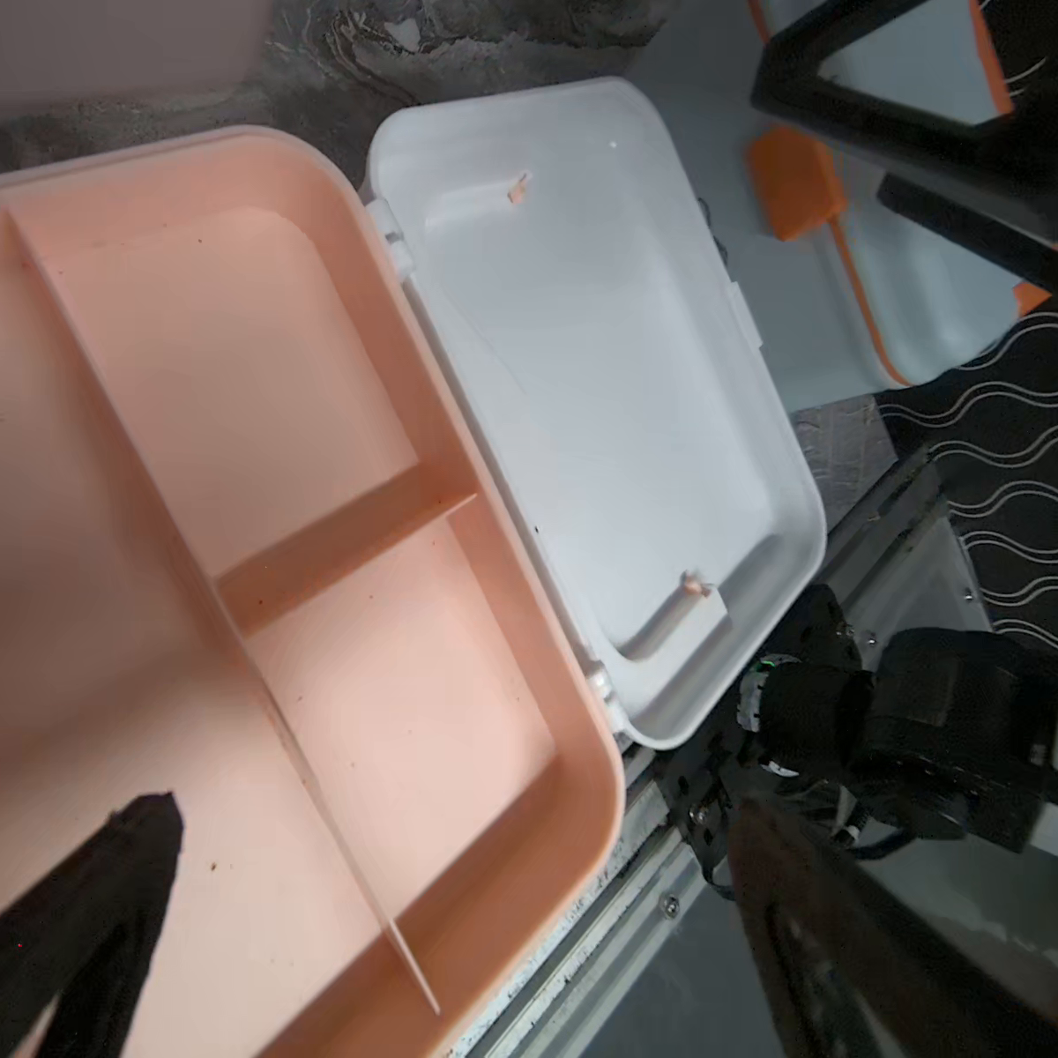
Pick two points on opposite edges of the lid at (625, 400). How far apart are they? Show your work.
Physical size ≈ 20.8 cm
Edges: (484, 99), (747, 659)
Size in the image = √((747 − 484)² + (659 − 99)²) = 619 px
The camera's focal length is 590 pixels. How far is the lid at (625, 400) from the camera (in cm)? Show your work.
Depth = focal length × physical size ÷ size in the image = 590 × 20.8 ÷ 619 = 19.8 cm
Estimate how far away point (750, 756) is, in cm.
36.5
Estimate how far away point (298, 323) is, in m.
0.17
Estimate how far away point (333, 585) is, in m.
0.17
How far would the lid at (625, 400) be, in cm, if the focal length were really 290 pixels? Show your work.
Depth = focal length × physical size ÷ size in the image = 290 × 20.8 ÷ 619 = 9.7 cm
